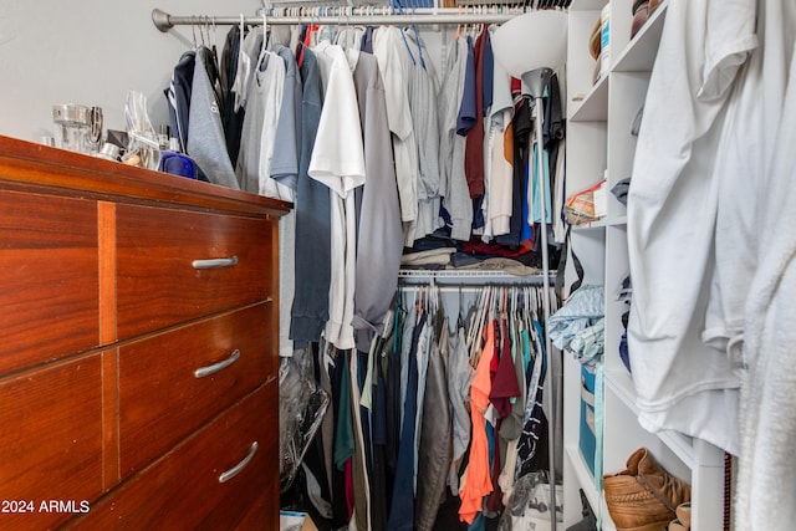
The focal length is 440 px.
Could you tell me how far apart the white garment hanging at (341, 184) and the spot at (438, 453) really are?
0.89 metres.
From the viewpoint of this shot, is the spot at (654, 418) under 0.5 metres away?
No.
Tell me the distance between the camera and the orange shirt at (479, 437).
1.40 metres.
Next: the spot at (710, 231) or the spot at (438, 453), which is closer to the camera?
The spot at (710, 231).
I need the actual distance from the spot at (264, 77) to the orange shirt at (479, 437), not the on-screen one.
1.27 metres.
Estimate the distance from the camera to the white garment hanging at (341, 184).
1.24 metres.
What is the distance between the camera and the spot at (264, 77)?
1.30 metres.
